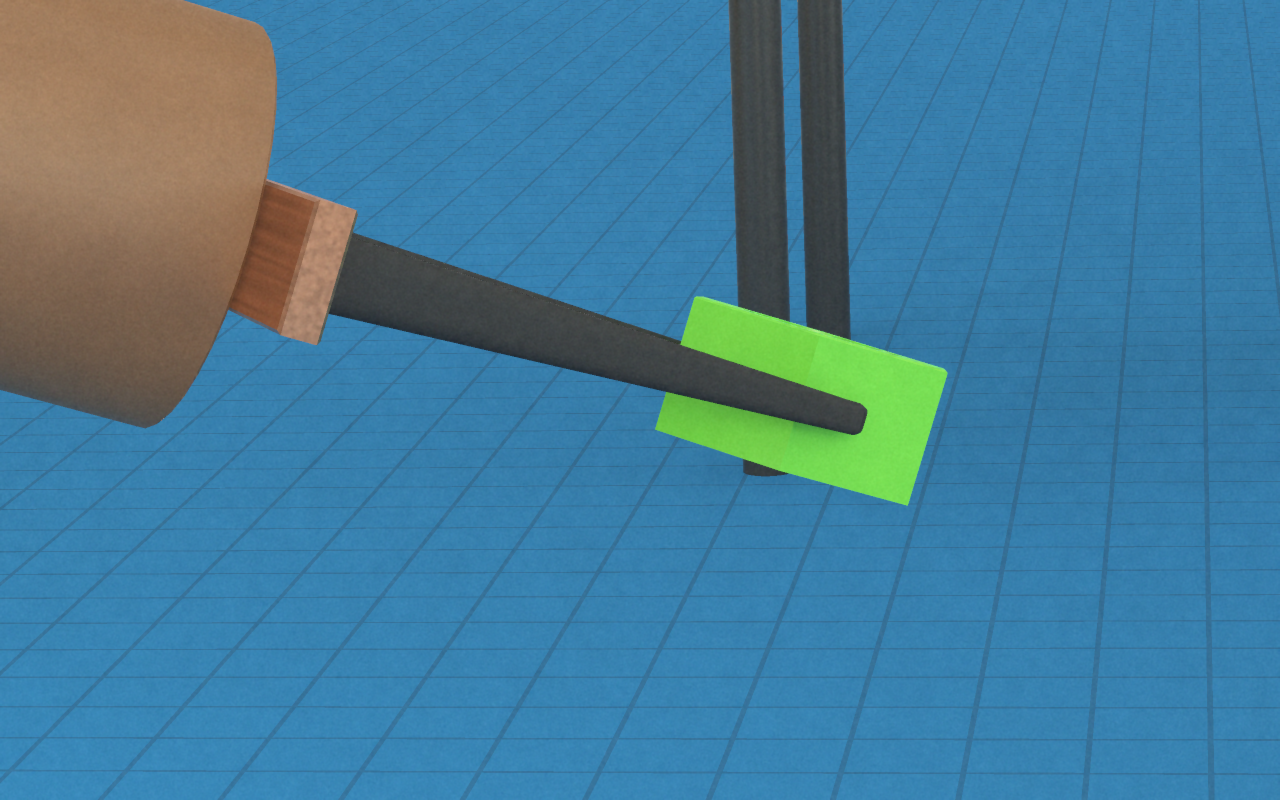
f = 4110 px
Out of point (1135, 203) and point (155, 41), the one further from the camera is point (1135, 203).
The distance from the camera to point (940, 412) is ninety-three inches.
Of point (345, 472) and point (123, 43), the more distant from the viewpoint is point (345, 472).
